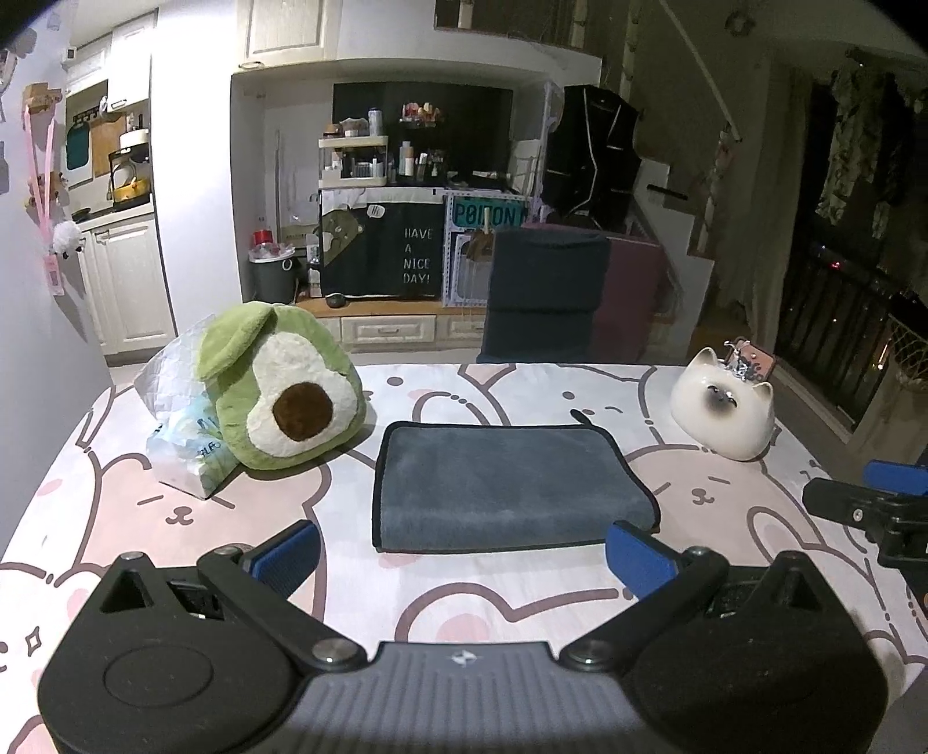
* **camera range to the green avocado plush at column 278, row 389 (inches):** 16.9
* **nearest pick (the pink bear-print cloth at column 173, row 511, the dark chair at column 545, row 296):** pink bear-print cloth
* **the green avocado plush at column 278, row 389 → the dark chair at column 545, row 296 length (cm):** 102.1
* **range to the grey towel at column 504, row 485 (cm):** 46.4
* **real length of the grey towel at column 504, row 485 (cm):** 29.9
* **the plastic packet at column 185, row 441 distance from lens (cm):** 38.5
